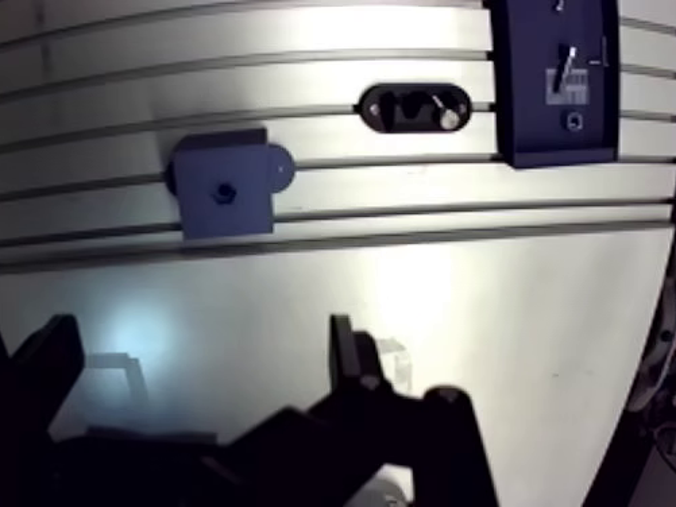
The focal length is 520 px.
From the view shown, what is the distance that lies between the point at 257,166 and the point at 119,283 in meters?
0.201

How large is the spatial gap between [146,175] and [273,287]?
164mm

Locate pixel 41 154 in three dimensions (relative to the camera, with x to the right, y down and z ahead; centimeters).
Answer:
(-28.2, -9.8, 43.0)

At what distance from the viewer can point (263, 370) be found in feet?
1.773

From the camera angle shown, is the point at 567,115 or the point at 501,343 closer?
the point at 567,115

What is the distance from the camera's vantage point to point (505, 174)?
1.620 feet

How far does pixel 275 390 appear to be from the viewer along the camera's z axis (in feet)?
1.815

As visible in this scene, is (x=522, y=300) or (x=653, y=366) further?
(x=653, y=366)

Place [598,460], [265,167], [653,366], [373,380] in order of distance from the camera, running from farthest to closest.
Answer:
[598,460], [653,366], [265,167], [373,380]

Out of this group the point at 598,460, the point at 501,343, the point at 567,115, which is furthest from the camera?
the point at 598,460

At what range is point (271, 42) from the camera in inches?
16.55

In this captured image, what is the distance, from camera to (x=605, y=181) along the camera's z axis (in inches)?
20.10

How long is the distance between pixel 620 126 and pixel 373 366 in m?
0.446

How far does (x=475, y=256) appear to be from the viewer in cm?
51.3

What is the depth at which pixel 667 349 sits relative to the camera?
0.589 meters

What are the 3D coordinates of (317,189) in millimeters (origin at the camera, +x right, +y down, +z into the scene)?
(-19, -60, 480)

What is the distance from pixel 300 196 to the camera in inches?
18.90

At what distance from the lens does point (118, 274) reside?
47.6cm

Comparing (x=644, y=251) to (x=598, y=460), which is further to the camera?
(x=598, y=460)

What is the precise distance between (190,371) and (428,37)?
41.4 cm

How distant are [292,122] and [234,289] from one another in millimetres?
170

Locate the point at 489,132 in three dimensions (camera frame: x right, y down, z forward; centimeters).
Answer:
(14.7, -11.6, 47.5)

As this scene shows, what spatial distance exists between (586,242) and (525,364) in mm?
163
